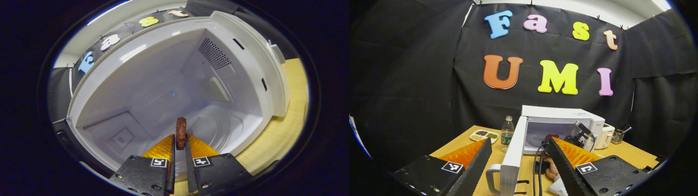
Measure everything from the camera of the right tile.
Estimate the camera's range to the white microwave door at (512, 160).
1: 88 mm
2: 658 mm
3: 337 mm
4: 172 mm
Answer:
4
Tell me how far into the scene pixel (579, 50) sits, measured from the camera.
1: 3082 mm
2: 907 mm
3: 492 mm
4: 1672 mm
Answer:
2
Does pixel (595, 103) sit beyond the 1500 mm mark from the camera?
1: No
2: Yes
Answer:
1
Could you estimate how far pixel (582, 44) is from the camera?
1: 559 mm
2: 1441 mm
3: 2315 mm
4: 897 mm
Answer:
4
If you measured from the camera, would pixel (581, 157) or pixel (468, 19) be closer?
1: pixel (468, 19)
2: pixel (581, 157)
Answer:
2
